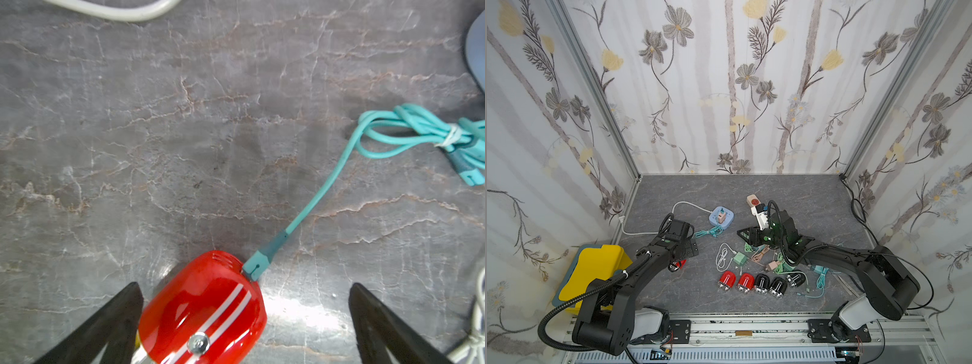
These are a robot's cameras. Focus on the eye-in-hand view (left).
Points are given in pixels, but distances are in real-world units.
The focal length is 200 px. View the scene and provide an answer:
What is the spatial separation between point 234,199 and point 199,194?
0.072ft

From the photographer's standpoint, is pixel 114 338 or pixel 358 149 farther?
pixel 358 149

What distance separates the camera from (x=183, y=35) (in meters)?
0.122

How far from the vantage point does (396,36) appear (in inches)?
4.99

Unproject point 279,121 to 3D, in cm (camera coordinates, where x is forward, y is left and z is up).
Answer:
(12.6, -2.3, 3.5)

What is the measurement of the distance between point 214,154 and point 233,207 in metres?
0.032

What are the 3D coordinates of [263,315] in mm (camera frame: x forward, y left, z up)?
(108, -11, -66)

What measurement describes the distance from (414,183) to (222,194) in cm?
12.5

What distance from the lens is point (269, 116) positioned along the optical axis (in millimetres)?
126

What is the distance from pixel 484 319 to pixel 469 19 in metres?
0.189

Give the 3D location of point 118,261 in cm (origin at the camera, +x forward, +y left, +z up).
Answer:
(12.5, 7.5, -4.5)

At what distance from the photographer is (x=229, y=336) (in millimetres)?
97

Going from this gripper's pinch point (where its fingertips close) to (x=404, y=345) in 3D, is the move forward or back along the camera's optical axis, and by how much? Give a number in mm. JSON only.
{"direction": "back", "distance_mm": 34}

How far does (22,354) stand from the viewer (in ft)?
0.409

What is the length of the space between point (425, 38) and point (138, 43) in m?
0.180

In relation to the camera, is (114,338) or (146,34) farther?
(146,34)

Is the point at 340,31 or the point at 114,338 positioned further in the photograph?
the point at 340,31

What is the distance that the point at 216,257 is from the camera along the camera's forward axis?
11.1 centimetres

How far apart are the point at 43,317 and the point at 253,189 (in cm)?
14.5

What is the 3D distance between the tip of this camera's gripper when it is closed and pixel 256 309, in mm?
13

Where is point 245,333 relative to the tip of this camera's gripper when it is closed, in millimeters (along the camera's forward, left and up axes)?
(3, 1, -19)

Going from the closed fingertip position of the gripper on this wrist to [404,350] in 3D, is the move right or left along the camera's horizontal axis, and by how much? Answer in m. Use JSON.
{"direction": "right", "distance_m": 0.047}

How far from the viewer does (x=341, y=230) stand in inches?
5.16

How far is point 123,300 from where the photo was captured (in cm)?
8.5

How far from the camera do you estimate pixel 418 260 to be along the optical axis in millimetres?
135
